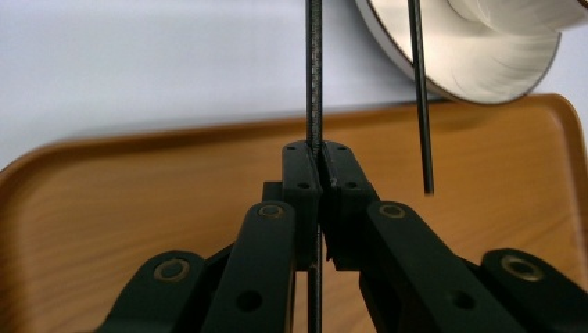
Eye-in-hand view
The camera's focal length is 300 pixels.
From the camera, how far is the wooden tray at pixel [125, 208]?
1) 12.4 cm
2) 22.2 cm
1)
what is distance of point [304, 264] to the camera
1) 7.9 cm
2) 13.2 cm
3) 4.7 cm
1)
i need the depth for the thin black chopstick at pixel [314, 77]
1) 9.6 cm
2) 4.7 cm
1)
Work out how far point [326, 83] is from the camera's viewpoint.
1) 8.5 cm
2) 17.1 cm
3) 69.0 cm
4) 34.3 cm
2)
